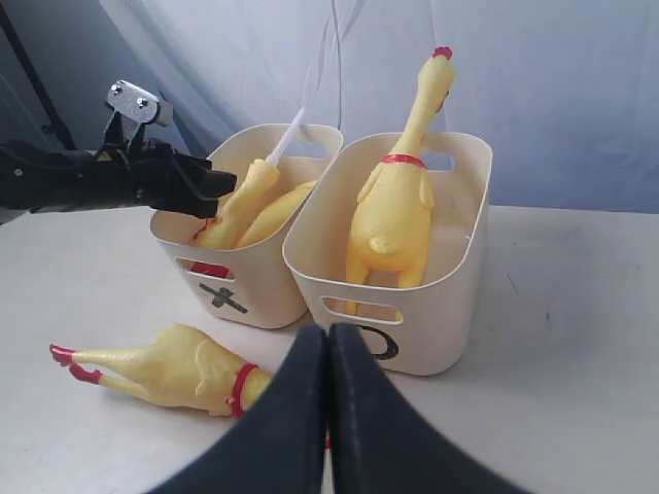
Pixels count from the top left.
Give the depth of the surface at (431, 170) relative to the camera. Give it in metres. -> About 0.644 m
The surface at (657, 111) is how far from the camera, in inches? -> About 25.7 in
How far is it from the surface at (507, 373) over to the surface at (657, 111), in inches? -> About 16.0 in
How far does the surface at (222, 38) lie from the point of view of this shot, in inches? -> About 34.1 in
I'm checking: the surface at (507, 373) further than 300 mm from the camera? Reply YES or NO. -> YES
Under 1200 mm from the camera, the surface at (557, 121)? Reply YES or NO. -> YES
